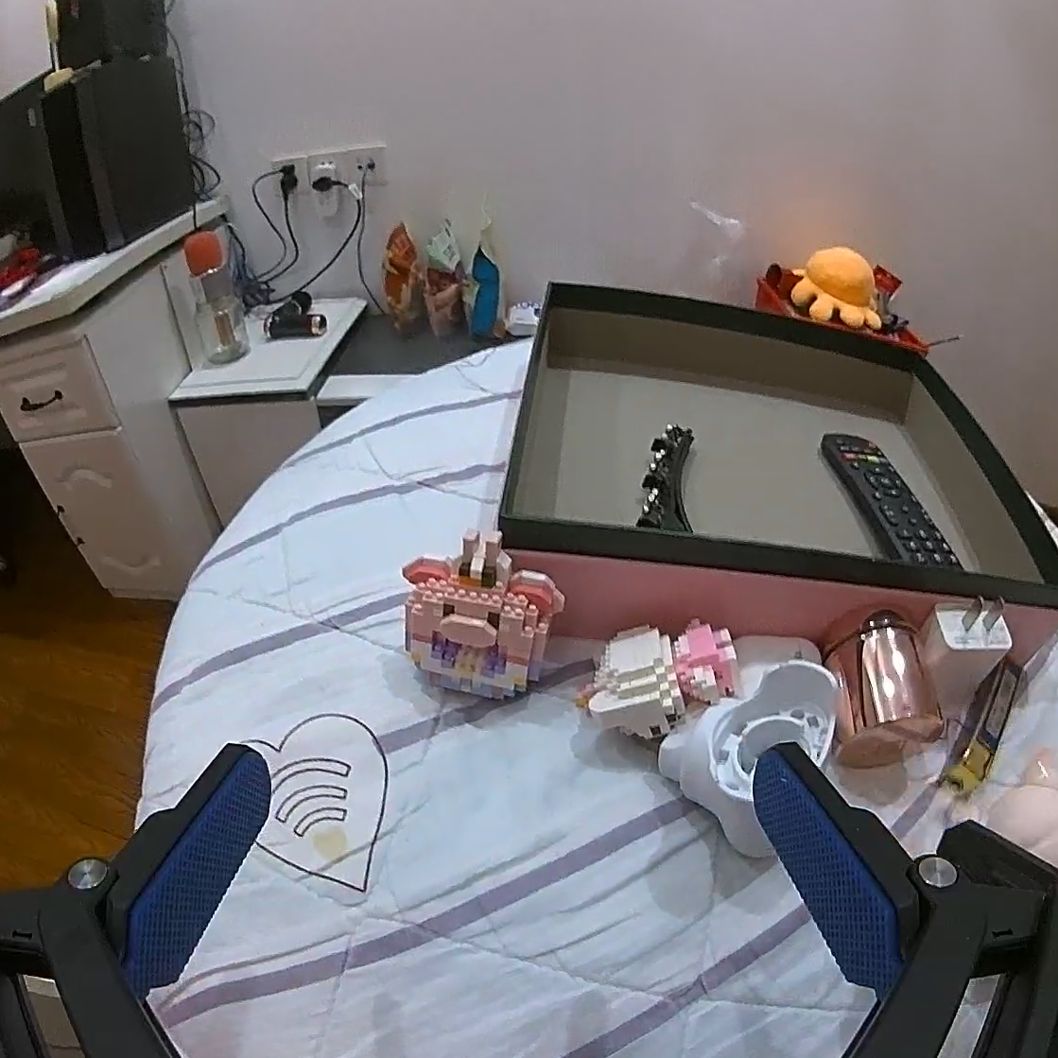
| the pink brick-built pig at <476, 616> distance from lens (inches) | 8 |
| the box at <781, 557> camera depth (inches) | 8 |
